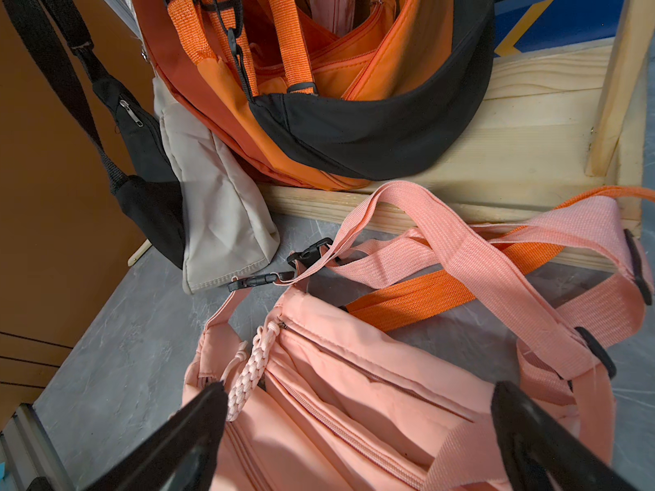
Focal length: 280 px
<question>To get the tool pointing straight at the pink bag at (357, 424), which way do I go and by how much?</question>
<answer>Left 0.2 centimeters and down 10.6 centimeters</answer>
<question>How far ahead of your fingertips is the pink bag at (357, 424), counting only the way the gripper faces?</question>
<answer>Approximately 5.6 centimeters</answer>
